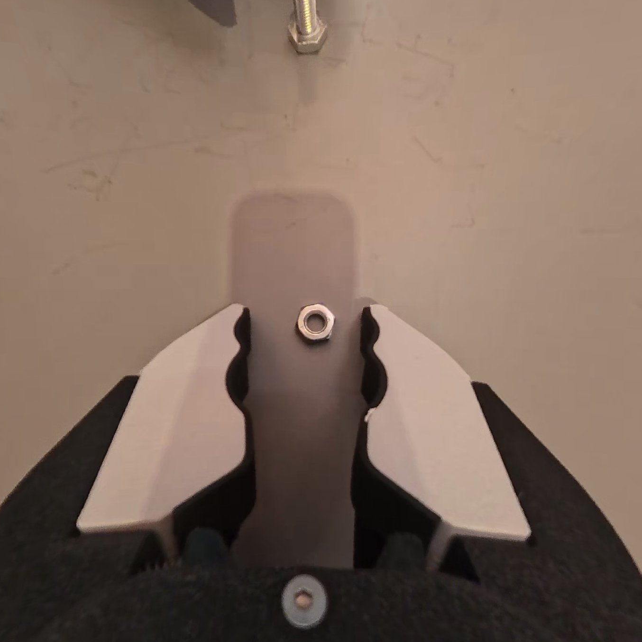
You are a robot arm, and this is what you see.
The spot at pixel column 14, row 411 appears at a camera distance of 14.9 centimetres.
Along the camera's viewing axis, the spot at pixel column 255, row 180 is 15.4 centimetres out.
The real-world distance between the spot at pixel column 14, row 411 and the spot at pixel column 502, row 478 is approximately 17.6 centimetres.
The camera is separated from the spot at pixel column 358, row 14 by 15.8 centimetres.
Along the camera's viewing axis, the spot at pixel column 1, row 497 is 14.6 centimetres out.
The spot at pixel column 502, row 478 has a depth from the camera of 7.0 centimetres.
